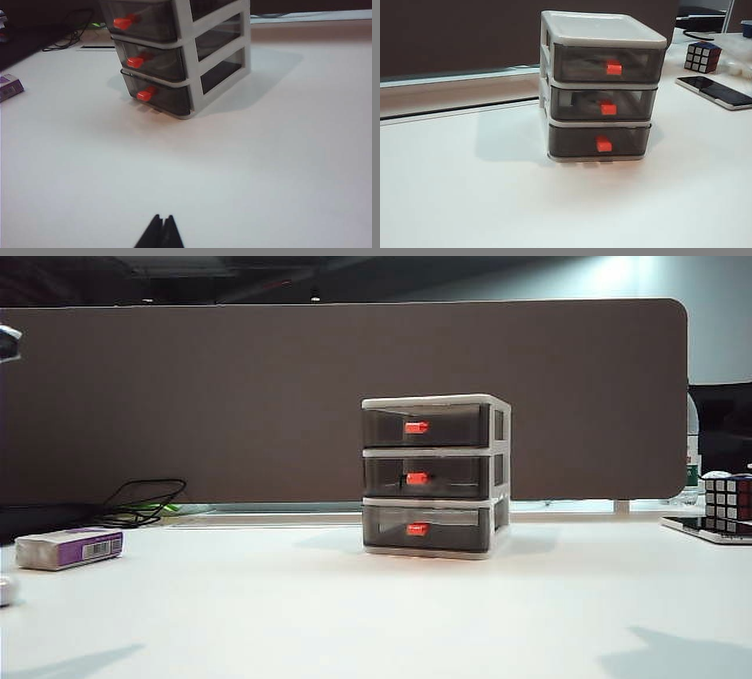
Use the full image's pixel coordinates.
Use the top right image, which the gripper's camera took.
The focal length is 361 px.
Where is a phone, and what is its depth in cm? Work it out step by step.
Pixel: (716, 91)
Edge pixels: (680, 77), (750, 108)
Span in pixels = √((750 − 680)² + (108 − 77)²) = 77 px
Physical span ≈ 16.5 cm
Distance = focal length × physical span / span in pixels = 361 × 16.5 / 77 = 77.4 cm
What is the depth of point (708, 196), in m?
0.425
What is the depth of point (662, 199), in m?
0.412
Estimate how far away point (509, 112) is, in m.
0.590
